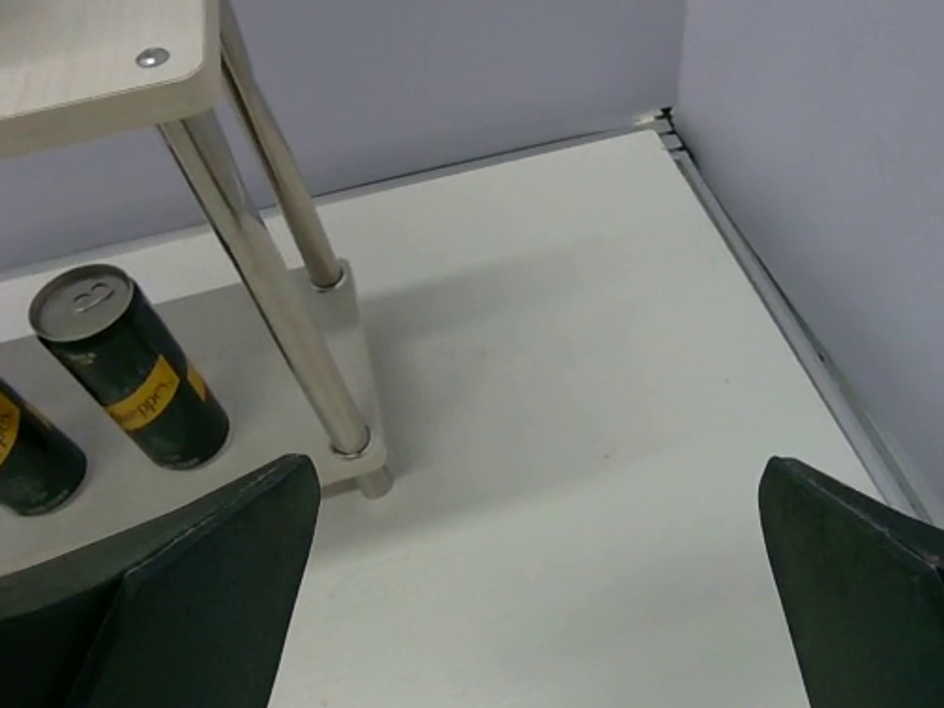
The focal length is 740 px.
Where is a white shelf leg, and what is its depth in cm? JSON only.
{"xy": [197, 141], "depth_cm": 28.9}
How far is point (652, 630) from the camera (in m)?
0.470
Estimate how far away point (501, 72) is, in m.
0.709
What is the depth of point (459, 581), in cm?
49.8
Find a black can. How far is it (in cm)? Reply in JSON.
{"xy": [94, 315], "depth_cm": 38.5}
